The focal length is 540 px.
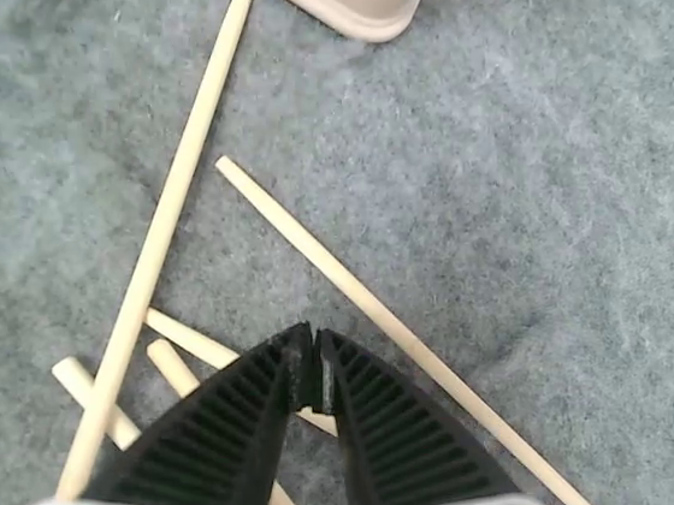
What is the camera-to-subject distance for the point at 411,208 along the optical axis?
6.79 inches

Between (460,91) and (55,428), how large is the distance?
0.155m

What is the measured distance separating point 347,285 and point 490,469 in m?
0.080

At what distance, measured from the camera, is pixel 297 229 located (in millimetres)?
157

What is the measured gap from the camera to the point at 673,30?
0.221 metres

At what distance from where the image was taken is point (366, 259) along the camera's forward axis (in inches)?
6.48

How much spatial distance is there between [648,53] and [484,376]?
15.0 centimetres

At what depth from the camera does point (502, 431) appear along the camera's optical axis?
167 mm

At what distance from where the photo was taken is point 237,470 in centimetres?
8.7

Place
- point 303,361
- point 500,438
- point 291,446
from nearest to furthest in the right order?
point 303,361 → point 291,446 → point 500,438

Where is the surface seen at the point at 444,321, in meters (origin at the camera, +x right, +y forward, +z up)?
(0.034, 0.170, -0.022)

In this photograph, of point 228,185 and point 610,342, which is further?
point 610,342

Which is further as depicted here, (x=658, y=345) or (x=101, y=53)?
(x=658, y=345)

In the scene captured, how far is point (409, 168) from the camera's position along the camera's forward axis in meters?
0.174

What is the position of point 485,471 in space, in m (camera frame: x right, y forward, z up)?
(0.023, 0.085, -0.034)

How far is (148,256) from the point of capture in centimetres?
13.9

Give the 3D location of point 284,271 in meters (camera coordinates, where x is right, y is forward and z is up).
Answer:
(-0.015, 0.155, -0.005)

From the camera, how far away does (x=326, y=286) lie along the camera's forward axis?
159mm

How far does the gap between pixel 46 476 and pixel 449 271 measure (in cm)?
12.2

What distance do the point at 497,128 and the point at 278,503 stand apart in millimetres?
138

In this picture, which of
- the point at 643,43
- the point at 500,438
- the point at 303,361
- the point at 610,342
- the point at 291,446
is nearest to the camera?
the point at 303,361

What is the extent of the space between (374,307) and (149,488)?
0.298ft

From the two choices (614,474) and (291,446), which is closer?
(291,446)
